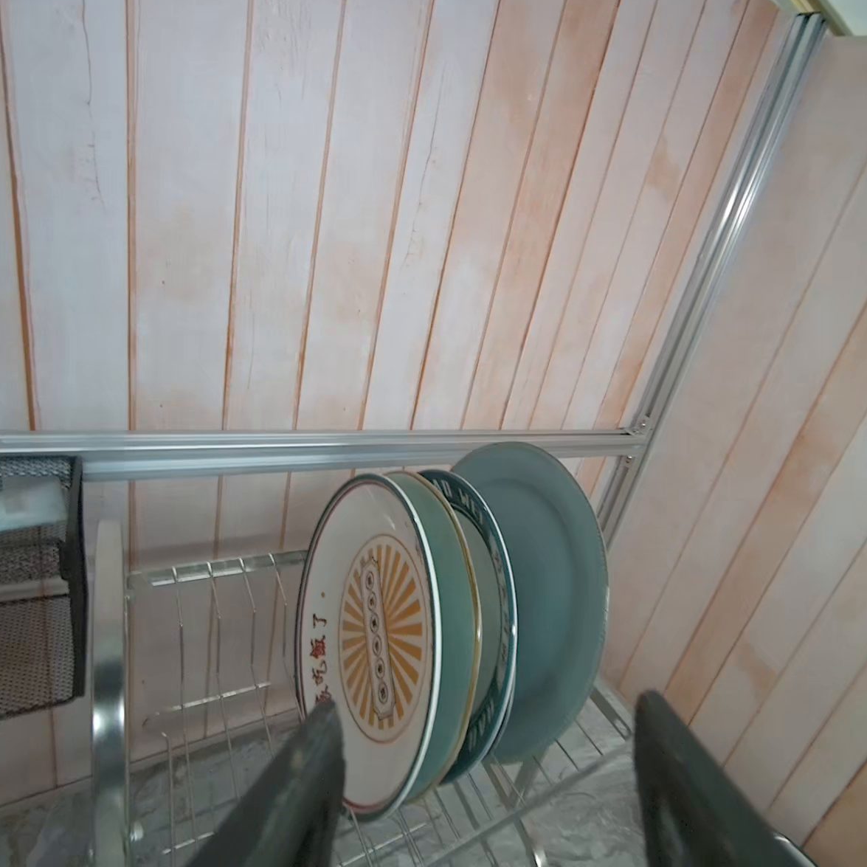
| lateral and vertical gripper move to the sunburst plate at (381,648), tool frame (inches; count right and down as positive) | (-2.7, 7.3) |
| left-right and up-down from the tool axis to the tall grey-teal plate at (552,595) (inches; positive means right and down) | (2.0, 6.6) |
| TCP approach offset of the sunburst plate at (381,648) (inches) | 7.2 |
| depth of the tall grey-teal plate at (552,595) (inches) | 14.1 |
